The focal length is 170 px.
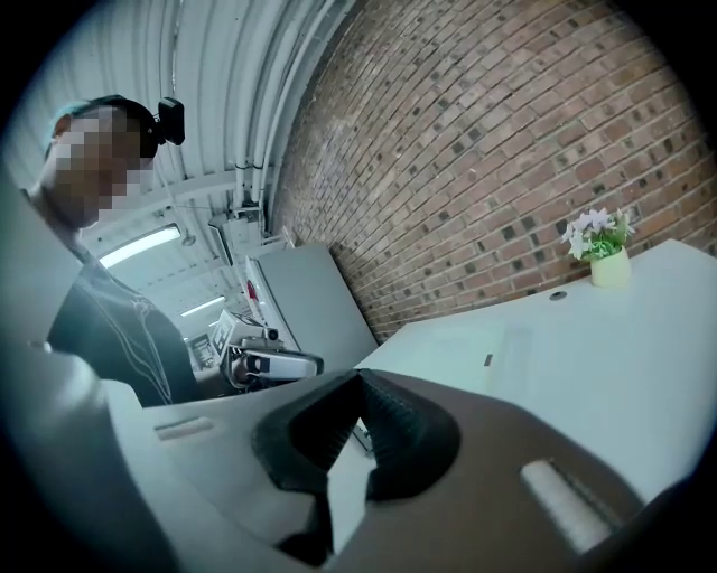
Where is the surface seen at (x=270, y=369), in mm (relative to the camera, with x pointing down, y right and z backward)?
(101, -106, -178)

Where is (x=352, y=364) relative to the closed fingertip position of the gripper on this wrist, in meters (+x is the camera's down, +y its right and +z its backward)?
(0.455, -0.032, -0.929)

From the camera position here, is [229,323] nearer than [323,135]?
Yes

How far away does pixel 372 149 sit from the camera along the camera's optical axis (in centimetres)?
71.0

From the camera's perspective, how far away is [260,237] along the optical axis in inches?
96.04

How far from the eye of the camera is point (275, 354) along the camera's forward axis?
0.617 ft

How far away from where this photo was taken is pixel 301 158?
3.784ft

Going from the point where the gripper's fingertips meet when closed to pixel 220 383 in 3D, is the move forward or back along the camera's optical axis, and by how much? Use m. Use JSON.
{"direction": "forward", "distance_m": 0.077}

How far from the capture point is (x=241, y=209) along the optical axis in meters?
1.72

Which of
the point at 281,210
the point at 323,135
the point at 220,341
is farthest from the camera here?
the point at 281,210

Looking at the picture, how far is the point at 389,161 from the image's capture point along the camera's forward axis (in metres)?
0.68

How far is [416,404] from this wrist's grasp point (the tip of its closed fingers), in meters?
0.05

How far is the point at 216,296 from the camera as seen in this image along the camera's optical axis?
312.7 cm

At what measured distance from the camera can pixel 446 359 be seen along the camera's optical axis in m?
0.45

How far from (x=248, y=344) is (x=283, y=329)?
75.9cm

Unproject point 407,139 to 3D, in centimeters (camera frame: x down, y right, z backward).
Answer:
(-63.1, 20.9, -57.3)

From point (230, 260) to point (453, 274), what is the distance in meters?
3.37

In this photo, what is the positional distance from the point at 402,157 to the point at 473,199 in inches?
14.14

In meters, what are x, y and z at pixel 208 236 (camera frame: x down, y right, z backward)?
(-0.800, -2.409, -2.138)

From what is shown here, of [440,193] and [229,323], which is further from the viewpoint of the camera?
[440,193]

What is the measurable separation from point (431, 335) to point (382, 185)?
2.431 ft

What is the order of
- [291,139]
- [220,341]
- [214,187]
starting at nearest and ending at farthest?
[220,341]
[291,139]
[214,187]

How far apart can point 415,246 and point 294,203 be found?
133.3 cm

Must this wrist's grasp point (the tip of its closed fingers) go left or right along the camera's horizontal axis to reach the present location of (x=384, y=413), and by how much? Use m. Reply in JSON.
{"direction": "right", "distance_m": 0.021}

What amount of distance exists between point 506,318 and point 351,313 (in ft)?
2.94

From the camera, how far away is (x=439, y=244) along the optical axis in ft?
2.21

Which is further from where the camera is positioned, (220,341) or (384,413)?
(220,341)
